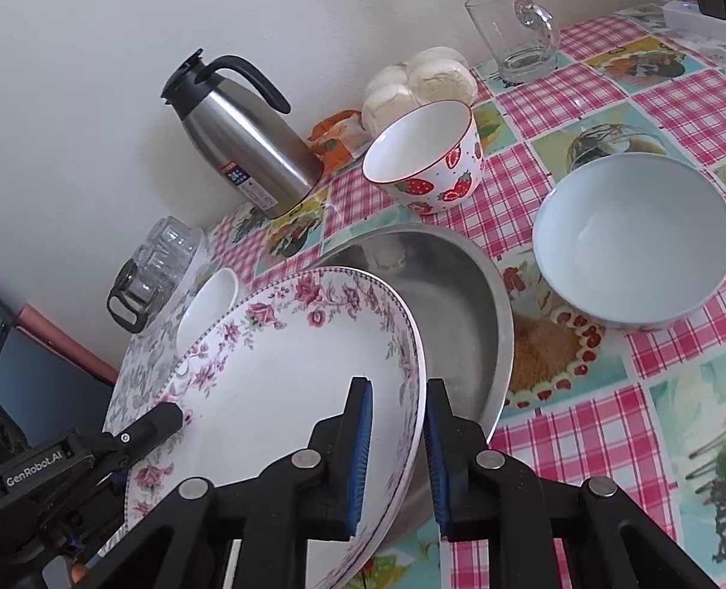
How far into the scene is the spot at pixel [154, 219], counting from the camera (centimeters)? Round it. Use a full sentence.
The camera sees the spot at pixel [154, 219] at a depth of 79cm.

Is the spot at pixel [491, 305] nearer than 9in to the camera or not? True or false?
true

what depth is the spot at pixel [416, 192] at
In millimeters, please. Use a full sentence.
The spot at pixel [416, 192] sits 295mm from the camera.

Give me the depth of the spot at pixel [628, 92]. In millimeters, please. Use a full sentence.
The camera is separated from the spot at pixel [628, 92] by 255mm.

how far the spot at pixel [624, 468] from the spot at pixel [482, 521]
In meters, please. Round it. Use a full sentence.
The vector from the spot at pixel [624, 468] to the spot at pixel [482, 521] has a length of 0.14m.

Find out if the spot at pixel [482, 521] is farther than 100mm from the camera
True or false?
false

